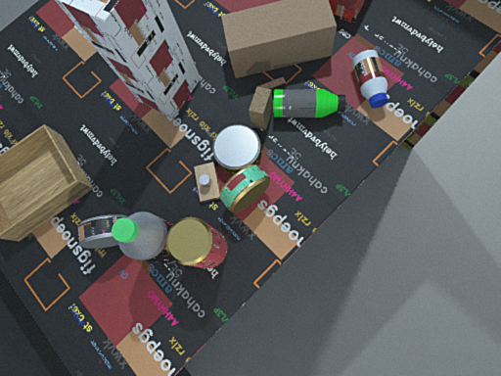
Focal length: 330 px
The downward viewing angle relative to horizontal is 73°.
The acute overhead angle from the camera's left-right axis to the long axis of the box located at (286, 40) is 11°.
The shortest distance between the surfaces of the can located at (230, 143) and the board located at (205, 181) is 0.6 cm.
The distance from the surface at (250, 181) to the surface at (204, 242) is 11.9 cm.
